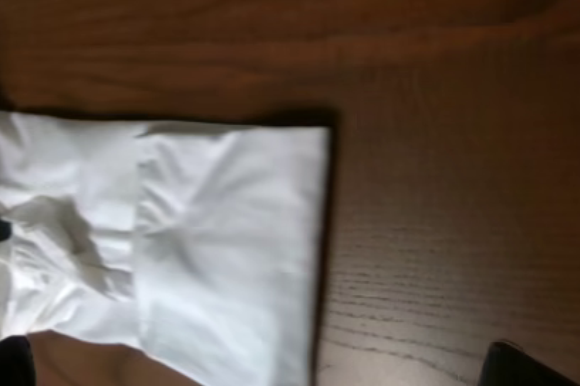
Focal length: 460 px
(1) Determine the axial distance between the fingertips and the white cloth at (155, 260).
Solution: 212 mm
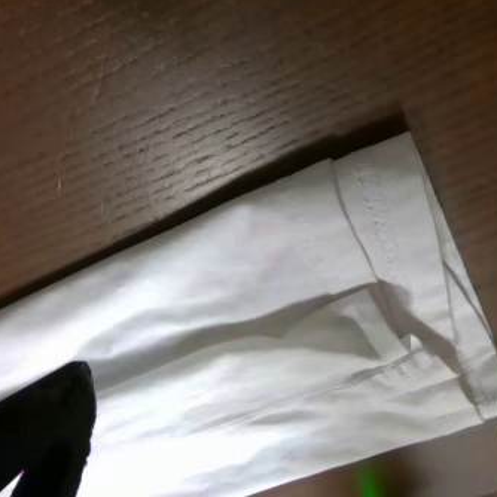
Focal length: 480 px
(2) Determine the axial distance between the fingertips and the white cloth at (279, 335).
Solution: 89 mm
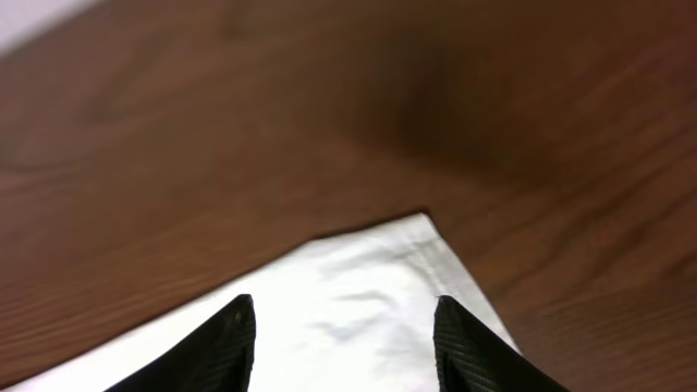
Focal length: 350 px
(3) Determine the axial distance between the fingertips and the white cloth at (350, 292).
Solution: 108 mm
